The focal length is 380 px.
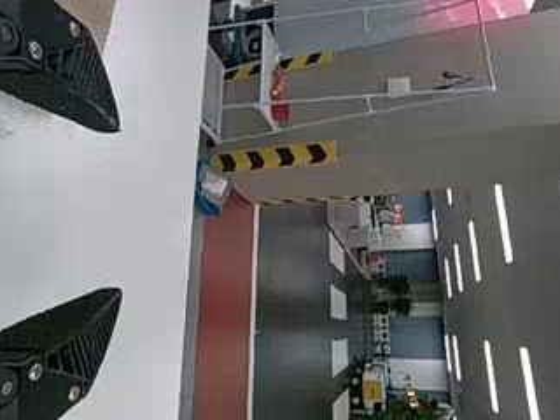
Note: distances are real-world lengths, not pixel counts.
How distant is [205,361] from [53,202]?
2237 millimetres

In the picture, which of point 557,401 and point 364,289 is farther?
point 364,289

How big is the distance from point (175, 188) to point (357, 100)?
74.60 inches

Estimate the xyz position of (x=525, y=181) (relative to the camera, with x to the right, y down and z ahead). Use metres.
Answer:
(1.603, -0.189, 2.538)

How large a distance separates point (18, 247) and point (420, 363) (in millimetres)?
15273

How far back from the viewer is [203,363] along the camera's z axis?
91.15 inches

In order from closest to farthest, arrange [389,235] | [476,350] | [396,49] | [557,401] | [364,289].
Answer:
[396,49] → [557,401] → [476,350] → [364,289] → [389,235]

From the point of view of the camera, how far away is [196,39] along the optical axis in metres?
0.598

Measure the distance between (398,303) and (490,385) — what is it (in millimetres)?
6962

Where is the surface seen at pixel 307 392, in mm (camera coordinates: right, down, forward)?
(320, 2195, 4568)

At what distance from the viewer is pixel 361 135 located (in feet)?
7.046

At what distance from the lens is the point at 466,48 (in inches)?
83.00

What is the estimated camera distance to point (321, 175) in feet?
8.117

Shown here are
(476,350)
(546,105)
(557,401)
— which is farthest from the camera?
(476,350)

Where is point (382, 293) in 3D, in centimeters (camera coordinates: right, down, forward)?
(383.6, 313.2, 1449.5)

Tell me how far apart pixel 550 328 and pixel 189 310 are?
4.366 metres

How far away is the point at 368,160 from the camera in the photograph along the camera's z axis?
2252mm

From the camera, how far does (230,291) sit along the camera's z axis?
8.962 ft

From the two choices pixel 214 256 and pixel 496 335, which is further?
pixel 496 335

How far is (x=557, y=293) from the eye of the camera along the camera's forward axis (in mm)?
4183

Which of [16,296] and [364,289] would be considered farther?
[364,289]

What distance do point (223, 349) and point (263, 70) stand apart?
5.917 ft

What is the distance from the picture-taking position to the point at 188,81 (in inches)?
22.25
